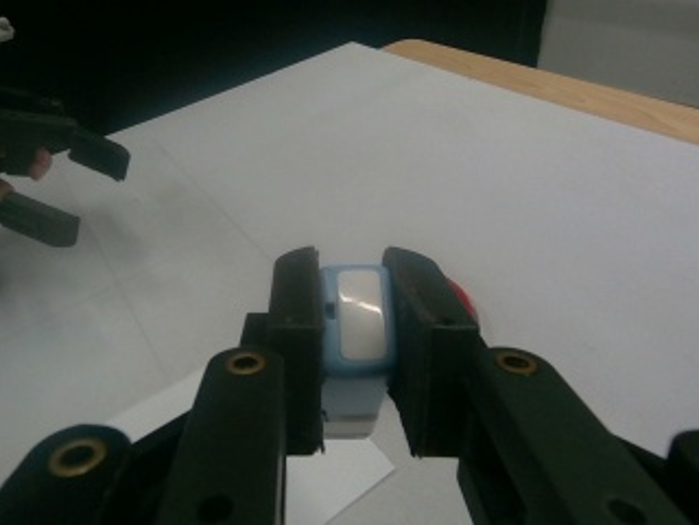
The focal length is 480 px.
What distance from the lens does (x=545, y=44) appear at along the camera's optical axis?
1.712 m

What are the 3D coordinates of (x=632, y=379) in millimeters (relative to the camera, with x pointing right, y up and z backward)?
(128, -53, -226)

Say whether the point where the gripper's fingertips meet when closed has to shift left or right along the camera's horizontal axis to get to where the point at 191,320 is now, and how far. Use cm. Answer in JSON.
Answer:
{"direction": "left", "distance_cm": 9.5}

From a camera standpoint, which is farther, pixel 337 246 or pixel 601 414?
pixel 337 246

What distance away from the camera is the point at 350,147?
41.5 centimetres

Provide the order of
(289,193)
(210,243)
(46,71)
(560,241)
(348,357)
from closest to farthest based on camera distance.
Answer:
1. (348,357)
2. (560,241)
3. (210,243)
4. (289,193)
5. (46,71)

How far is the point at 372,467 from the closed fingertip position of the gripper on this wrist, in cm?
12.3

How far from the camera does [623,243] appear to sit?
0.962 feet

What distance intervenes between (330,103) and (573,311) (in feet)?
1.056

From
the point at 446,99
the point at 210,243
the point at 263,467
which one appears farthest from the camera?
the point at 446,99

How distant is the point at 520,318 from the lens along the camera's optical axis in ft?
0.850

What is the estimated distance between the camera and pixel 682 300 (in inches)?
10.15

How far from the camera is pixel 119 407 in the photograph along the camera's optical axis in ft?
0.783

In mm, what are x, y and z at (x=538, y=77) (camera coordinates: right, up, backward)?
(200, 197, -522)

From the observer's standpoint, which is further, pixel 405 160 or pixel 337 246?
pixel 405 160

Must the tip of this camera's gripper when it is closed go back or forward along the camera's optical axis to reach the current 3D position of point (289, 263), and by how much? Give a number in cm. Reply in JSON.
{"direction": "back", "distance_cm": 1.7}

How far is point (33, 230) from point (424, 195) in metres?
0.253

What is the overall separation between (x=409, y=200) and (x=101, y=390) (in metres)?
0.235

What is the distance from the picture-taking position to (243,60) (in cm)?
77.3

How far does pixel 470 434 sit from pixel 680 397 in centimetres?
19.1

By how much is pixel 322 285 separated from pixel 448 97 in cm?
42.1

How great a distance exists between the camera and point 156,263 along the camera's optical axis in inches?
12.70

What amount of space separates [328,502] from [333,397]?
127mm

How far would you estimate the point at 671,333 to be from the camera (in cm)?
24.3

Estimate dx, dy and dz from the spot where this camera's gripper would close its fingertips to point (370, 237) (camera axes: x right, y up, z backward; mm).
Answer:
(14, 25, -209)

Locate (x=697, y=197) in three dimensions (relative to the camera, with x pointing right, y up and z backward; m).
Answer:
(0.219, 0.041, -0.318)

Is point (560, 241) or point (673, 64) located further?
point (673, 64)
